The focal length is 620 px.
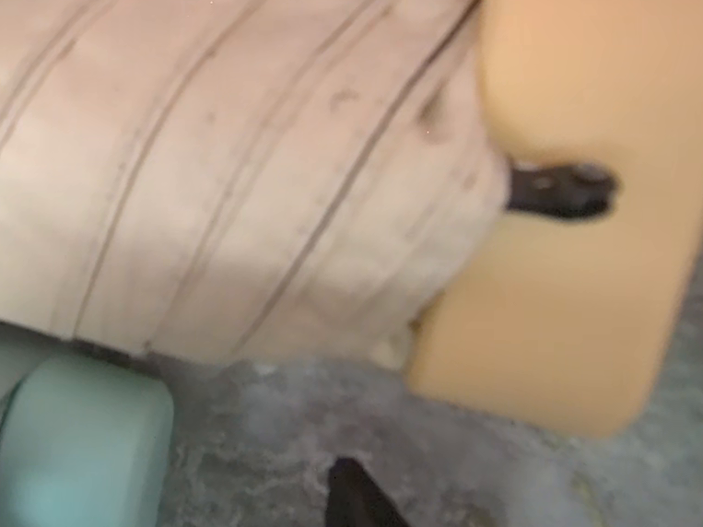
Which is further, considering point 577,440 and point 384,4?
point 577,440

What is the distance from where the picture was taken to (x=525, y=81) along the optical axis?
0.222 feet

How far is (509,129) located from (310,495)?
0.07 m

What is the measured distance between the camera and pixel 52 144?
2.51 inches

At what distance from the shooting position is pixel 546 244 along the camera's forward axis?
0.235 feet

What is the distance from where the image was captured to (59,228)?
68mm

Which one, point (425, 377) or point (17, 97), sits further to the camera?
point (425, 377)

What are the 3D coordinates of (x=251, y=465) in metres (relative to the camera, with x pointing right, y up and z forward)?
(-0.019, -0.033, 0.119)

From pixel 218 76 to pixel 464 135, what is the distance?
2.5cm

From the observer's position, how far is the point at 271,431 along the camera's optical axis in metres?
0.12

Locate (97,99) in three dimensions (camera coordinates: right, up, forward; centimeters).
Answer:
(-2.7, 1.7, 6.3)

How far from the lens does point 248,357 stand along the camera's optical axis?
0.08m

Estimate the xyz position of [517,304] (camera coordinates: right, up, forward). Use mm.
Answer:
(16, -3, 75)

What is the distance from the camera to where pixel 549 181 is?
68mm

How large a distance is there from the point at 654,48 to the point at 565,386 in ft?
0.11

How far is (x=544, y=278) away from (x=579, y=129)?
14mm

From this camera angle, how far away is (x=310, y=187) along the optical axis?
0.215ft

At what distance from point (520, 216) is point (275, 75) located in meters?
0.03

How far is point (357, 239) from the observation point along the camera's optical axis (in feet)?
0.22

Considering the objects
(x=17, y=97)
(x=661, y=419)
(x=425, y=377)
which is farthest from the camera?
(x=661, y=419)

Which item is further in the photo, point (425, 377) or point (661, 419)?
point (661, 419)

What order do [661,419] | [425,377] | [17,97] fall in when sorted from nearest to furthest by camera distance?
1. [17,97]
2. [425,377]
3. [661,419]
